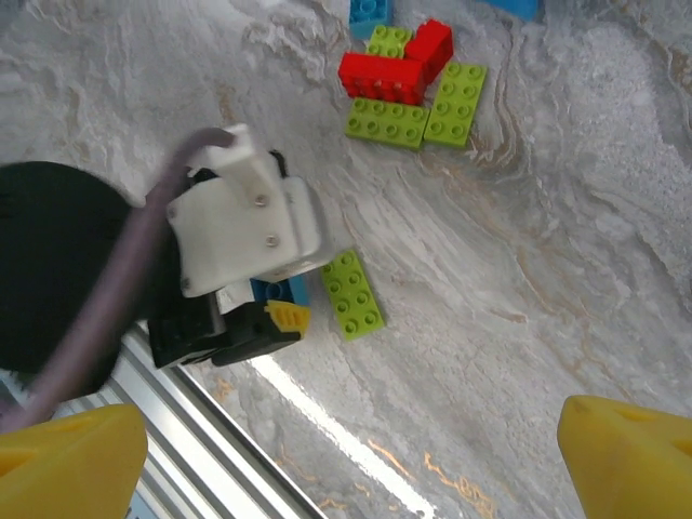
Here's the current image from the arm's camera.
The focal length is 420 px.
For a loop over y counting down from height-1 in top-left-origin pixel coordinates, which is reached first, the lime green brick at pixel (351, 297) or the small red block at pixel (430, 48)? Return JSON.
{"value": "the lime green brick"}
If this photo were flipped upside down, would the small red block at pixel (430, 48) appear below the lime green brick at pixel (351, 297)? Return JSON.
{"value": "yes"}
